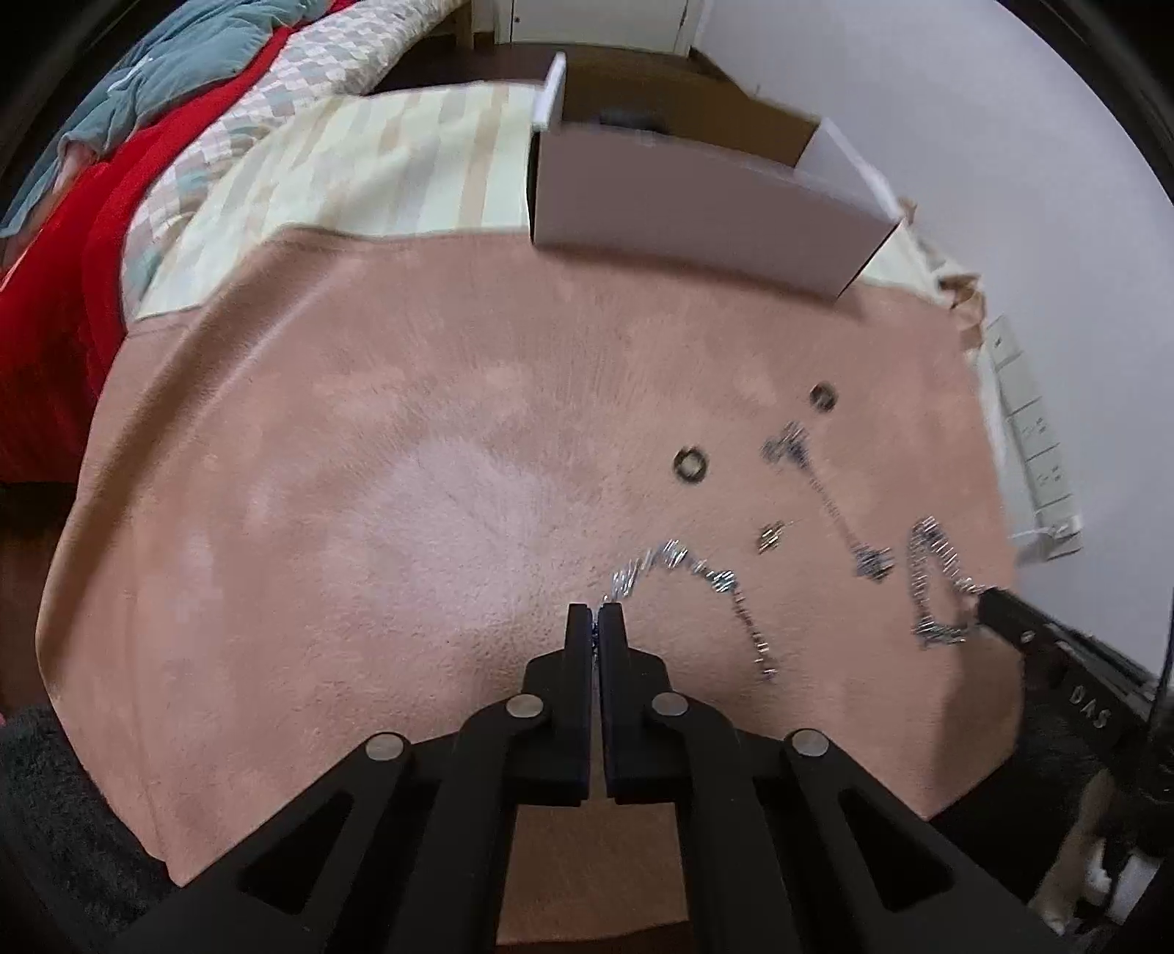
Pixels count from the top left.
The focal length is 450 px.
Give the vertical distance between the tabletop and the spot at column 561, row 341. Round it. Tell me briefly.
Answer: Measured up from the tabletop, the spot at column 561, row 341 is at 0cm.
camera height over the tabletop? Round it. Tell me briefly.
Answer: The camera is 16cm above the tabletop.
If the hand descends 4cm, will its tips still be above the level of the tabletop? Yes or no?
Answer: no
